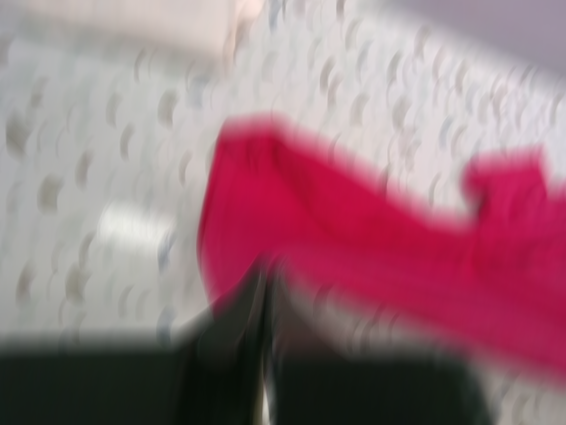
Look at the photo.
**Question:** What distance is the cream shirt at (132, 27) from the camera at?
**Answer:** 14.0 inches

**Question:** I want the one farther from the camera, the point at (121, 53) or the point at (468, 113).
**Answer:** The point at (468, 113)

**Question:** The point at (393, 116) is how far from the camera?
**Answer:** 18.0 inches

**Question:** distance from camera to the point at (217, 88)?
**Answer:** 15.8 inches

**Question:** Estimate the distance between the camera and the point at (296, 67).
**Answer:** 17.1 inches

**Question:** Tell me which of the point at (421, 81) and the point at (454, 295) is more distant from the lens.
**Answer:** The point at (421, 81)

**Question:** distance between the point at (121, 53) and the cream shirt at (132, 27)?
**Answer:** 1.5 inches

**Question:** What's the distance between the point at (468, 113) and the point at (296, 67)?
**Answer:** 10.2 inches

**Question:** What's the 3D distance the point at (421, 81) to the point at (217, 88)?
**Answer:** 11.3 inches

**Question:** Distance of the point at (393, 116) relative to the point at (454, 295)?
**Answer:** 9.4 inches

